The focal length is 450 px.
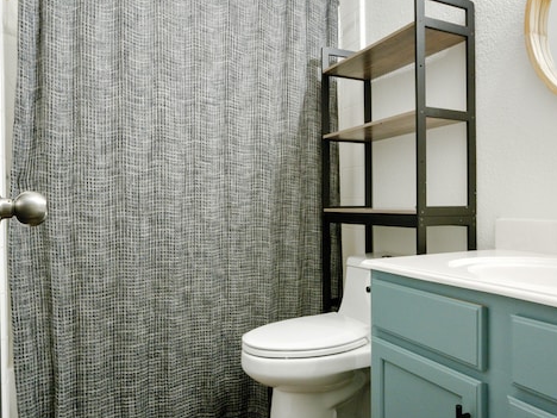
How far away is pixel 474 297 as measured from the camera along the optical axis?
0.91 metres

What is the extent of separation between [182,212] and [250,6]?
1011 mm

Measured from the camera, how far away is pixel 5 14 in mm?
1864

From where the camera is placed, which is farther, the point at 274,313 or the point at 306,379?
the point at 274,313

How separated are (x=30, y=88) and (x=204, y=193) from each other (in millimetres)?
755

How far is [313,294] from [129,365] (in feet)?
2.87

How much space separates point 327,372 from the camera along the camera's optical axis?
4.86 feet

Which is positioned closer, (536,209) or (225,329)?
(536,209)

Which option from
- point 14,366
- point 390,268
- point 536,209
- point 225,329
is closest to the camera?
point 390,268

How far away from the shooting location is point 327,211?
206 centimetres

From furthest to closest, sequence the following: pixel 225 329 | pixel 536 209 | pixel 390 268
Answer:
1. pixel 225 329
2. pixel 536 209
3. pixel 390 268

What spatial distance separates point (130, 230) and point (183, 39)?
0.85 m

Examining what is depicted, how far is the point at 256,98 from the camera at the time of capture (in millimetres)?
2099

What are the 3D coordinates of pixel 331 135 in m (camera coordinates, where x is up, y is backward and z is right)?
(0.34, -2.03, 0.24)

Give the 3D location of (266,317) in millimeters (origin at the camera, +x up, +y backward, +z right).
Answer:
(-506, -2104, -56)

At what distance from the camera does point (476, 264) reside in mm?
1168

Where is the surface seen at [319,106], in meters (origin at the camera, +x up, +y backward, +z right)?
(0.51, -2.22, 0.21)

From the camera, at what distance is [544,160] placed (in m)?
1.31

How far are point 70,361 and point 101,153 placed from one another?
0.82m

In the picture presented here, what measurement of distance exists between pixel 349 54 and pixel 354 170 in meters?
0.57

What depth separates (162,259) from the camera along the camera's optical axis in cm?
192

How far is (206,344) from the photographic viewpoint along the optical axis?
199 cm

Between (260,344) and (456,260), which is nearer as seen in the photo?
(456,260)
